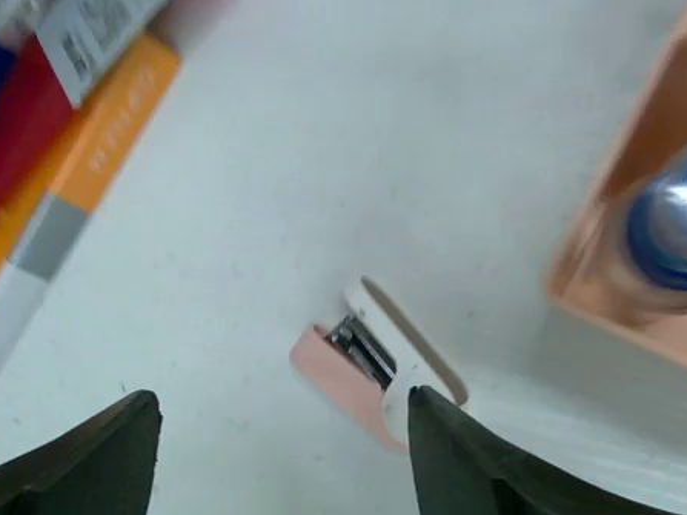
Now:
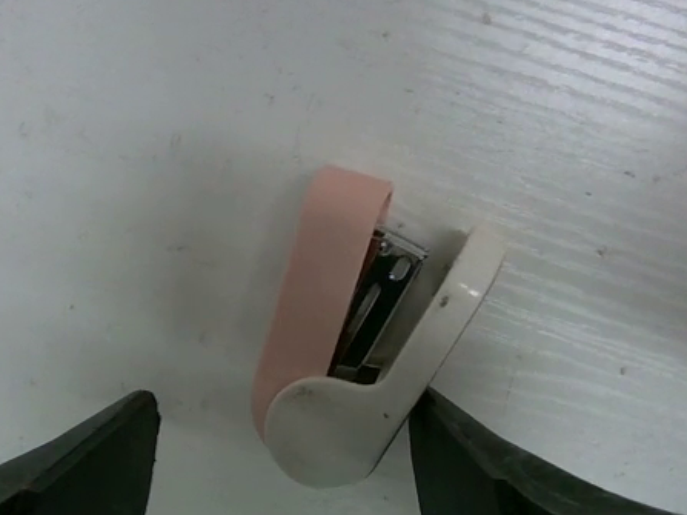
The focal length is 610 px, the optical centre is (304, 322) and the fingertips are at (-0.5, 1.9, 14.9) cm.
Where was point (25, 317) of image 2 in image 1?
[148, 372]
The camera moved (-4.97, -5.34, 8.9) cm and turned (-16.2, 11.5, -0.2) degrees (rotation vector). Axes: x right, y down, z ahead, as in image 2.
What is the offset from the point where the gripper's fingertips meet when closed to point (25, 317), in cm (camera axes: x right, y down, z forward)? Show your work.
Same point in image 1: (148, 372)
Lens distortion: small
With the camera's turn undone = (148, 372) rotated by (16.2, -11.5, 0.2) degrees = (4, 193)
Parallax in y = 193 - 317 = -124 px
Pixels from centre = 193 - 322 = -129 px
Depth = (focal length * move down - pixels from centre * move ahead) / parallax = (610 * (-5.34) - (-129) * 8.9) / (-124) = (-3257.4 - (-1148.1)) / (-124) = -2109.3 / (-124) = 17.0 cm
Right of the camera = (x - centre x) * depth / focal length = (25 - 304) * 17.0 / 610 = -7.8 cm
Down from the camera = (y - centre y) * depth / focal length = (317 - 322) * 17.0 / 610 = -0.1 cm
From the fingertips = (right, down, depth) - fingertips = (-7.8, -0.1, 17.0) - (-0.5, 1.9, 14.9) = (-7.3, -2.0, 2.1) cm
Between the fingers? no
